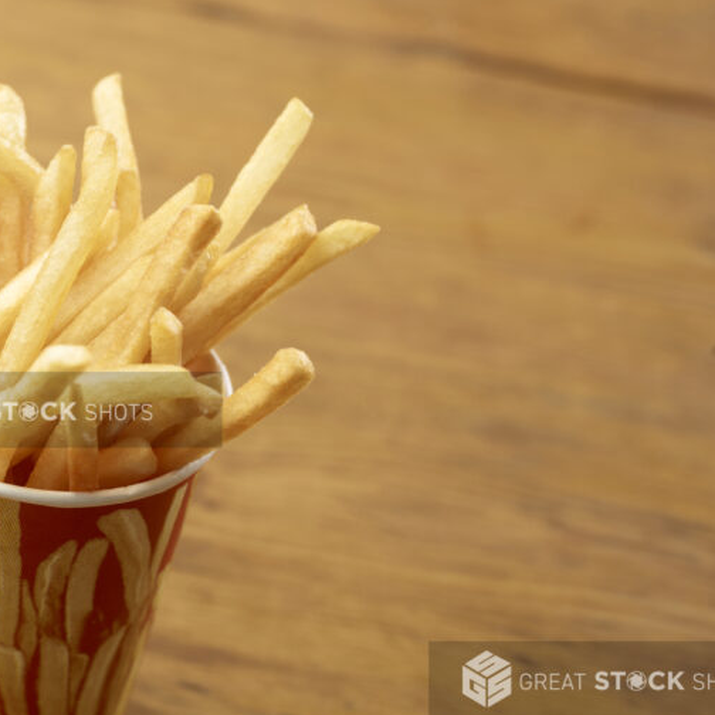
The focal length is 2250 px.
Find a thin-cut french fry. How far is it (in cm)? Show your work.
Location: (60, 261)
Endpoints: (2, 388), (114, 141)
Apparent size = √((114 − 2)² + (388 − 141)²) = 271 px
Actual size ≈ 5.9 cm
Depth = focal length × actual size ÷ apparent size = 2250 × 5.9 ÷ 271 = 49.0 cm
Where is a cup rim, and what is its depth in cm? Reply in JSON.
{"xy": [21, 490], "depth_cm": 49.4}
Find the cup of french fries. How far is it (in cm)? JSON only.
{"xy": [41, 433], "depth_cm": 48.9}
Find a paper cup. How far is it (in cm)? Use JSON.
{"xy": [2, 624], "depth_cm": 52.3}
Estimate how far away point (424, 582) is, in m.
0.64
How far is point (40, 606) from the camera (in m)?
0.52
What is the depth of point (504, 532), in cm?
66.3
